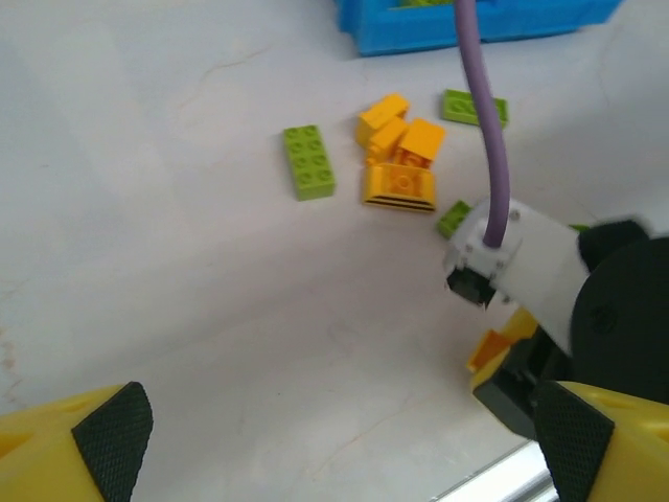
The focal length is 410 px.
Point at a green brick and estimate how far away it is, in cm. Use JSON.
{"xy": [315, 182], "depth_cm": 33.3}
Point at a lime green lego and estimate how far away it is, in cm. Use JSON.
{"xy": [458, 105], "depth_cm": 40.6}
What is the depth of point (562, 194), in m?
0.381
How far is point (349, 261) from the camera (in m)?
0.326
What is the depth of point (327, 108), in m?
0.395
